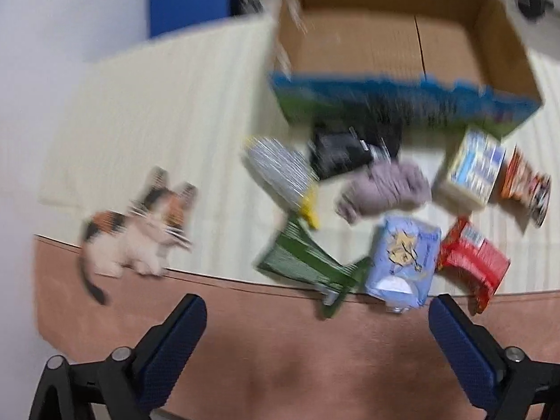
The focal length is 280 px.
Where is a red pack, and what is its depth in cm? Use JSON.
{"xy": [466, 252], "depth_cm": 28.0}
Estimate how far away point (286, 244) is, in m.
0.31
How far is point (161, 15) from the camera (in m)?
0.60
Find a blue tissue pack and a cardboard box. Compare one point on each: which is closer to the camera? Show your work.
Blue tissue pack: pixel (407, 246), depth ≈ 28.2 cm
Cardboard box: pixel (390, 44), depth ≈ 34.7 cm
Comparison: 28.2 < 34.7
Closer to the camera: blue tissue pack
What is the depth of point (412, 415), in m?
0.27
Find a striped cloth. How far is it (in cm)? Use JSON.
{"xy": [179, 103], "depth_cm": 37.2}
